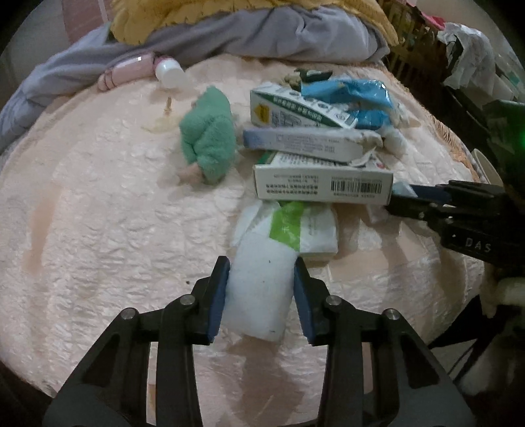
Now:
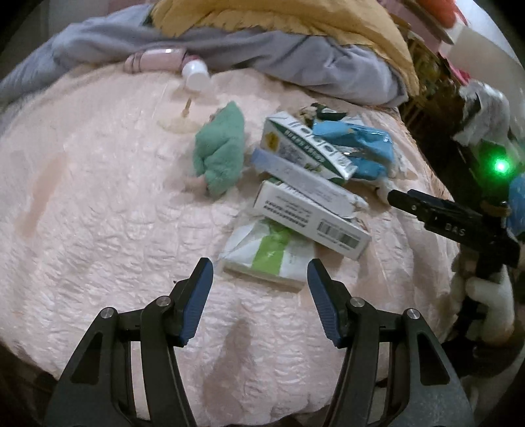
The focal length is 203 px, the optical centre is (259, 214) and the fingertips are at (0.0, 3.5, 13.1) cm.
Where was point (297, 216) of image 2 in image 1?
[304, 187]
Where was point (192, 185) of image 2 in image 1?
[187, 175]
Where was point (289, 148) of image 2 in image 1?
[281, 116]
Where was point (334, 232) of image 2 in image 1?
[351, 185]
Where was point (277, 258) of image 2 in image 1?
[294, 233]
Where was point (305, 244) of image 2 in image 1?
[322, 209]
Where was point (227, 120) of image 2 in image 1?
[210, 103]
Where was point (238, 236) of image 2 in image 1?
[246, 218]
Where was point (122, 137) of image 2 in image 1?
[108, 150]
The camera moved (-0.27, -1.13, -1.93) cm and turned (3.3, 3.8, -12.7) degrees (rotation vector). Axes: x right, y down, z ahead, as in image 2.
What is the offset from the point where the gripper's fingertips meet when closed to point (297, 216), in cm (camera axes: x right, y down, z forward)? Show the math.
Match in image 1: (304, 187)
Lens distortion: too large to triangulate
Estimated depth ≈ 16.5 cm
Right of the camera = (x - centre x) × depth / focal length = (297 - 259) × 16.5 / 203 = 3.1 cm
Down from the camera = (y - centre y) × depth / focal length = (216 - 214) × 16.5 / 203 = 0.2 cm
From the fingertips = (right, down, depth) - fingertips = (3.1, 0.2, 16.5) - (0.0, 3.5, 13.1) = (3.1, -3.3, 3.4) cm
Is that point where the fingertips would close? no
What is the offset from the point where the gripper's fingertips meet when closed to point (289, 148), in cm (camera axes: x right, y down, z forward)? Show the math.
Match in image 1: (281, 116)
Lens distortion: too large to triangulate
Estimated depth ≈ 22.3 cm
Right of the camera ≈ 3.4 cm
Down from the camera ≈ -7.6 cm
From the fingertips = (right, down, depth) - fingertips = (3.4, -7.6, 22.3) - (0.0, 3.5, 13.1) = (3.4, -11.1, 9.2) cm
Is that point where the fingertips would close? no
